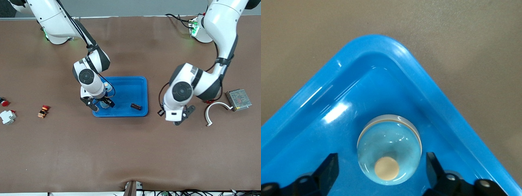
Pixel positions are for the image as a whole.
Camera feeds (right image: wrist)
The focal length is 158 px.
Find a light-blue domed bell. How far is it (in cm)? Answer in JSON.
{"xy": [389, 149], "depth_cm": 12.9}
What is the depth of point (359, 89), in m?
0.15
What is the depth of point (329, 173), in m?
0.13
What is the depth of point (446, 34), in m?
0.14
